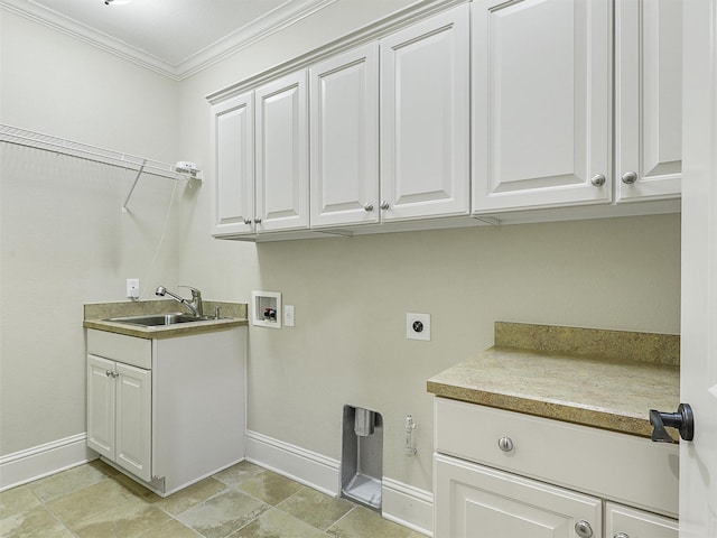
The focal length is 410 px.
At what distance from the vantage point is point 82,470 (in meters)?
2.39

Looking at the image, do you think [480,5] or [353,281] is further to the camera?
[353,281]

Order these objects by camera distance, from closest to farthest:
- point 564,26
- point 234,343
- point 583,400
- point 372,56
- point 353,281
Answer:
point 583,400 < point 564,26 < point 372,56 < point 353,281 < point 234,343

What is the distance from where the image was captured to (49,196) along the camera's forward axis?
237cm

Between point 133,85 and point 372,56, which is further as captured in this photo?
point 133,85

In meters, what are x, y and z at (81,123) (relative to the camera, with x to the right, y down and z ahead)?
(-1.72, -0.90, 2.51)

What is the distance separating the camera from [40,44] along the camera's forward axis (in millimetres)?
2350

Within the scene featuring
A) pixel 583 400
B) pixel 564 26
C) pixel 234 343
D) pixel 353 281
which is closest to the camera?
pixel 583 400

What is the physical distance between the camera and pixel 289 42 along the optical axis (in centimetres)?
238

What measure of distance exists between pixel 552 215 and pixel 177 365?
6.39 ft

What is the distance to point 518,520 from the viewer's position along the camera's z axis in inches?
40.4

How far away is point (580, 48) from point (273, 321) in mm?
1945

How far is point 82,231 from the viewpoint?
8.23ft

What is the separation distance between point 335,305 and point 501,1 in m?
1.48

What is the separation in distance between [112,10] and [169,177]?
39.3 inches

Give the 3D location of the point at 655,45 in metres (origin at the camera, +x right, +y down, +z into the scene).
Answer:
(0.79, -0.59, 1.08)

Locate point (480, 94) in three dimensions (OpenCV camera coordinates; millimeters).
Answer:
(407, -584, 1360)

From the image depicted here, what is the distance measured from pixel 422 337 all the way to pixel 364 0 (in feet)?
5.62

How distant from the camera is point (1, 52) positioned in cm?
221

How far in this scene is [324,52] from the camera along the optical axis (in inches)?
69.7

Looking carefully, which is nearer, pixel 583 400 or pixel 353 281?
pixel 583 400

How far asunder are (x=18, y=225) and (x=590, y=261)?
284cm

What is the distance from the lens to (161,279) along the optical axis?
291cm
